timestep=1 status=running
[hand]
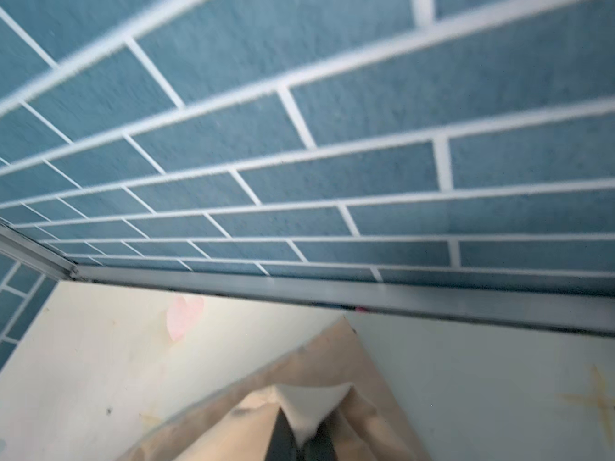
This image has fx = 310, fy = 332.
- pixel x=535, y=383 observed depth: 7.2 in
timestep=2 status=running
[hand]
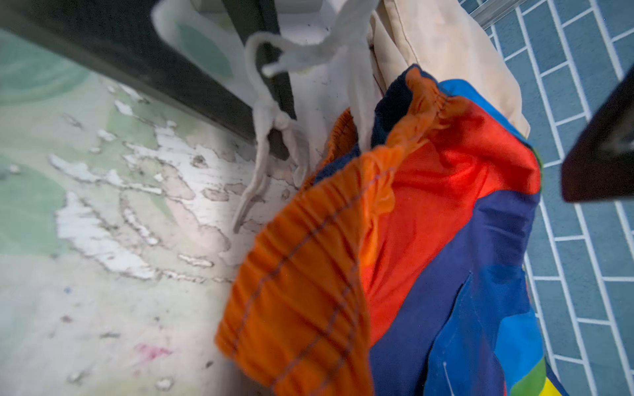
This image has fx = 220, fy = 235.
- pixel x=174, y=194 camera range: 3.6 in
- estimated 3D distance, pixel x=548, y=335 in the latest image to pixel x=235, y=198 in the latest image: 23.8 in
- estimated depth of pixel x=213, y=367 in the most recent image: 3.3 in
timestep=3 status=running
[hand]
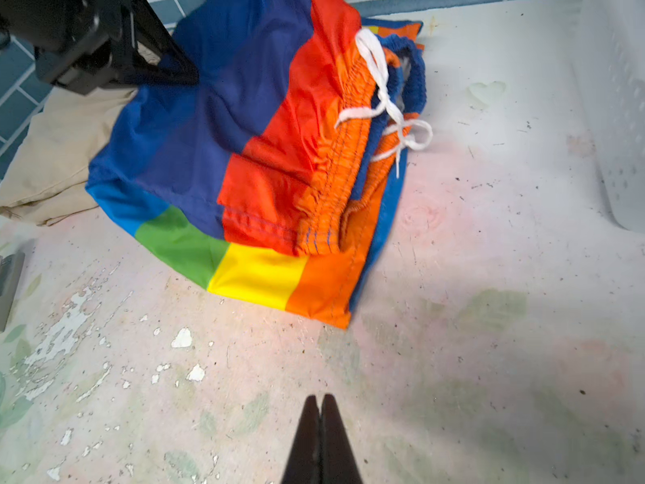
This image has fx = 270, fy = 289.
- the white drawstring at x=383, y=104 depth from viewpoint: 9.4 in
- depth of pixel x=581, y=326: 7.4 in
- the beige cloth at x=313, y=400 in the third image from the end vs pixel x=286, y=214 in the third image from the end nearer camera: The beige cloth at x=313, y=400 in the third image from the end
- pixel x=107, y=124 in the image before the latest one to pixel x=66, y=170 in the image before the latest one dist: 0.8 in
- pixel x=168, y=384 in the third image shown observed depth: 9.1 in
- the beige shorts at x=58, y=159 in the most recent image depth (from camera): 13.9 in
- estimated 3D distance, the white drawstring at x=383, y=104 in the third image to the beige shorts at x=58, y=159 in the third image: 16.5 in
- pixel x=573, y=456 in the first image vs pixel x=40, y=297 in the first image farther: Pixel x=40, y=297 in the first image
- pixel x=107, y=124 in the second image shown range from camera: 3.2 in
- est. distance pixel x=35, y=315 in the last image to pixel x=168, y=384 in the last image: 8.4 in
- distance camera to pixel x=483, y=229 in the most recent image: 9.1 in
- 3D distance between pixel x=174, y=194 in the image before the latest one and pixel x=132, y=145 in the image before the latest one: 0.9 in
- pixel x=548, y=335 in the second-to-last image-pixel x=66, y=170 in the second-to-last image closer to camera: Pixel x=66, y=170 in the second-to-last image
